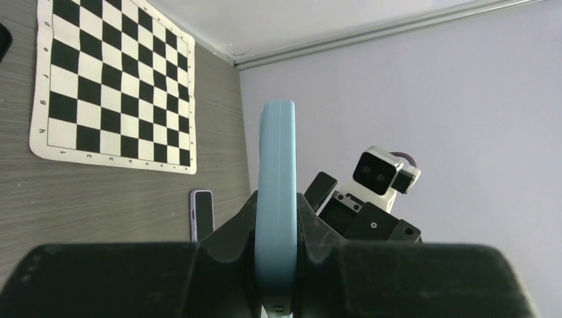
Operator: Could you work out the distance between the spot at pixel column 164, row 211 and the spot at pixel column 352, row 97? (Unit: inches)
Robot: Roughly 24.1 inches.
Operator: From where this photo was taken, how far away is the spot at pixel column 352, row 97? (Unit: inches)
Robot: Roughly 33.9 inches.
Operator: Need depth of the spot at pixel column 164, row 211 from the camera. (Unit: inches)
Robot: That's 21.7 inches.
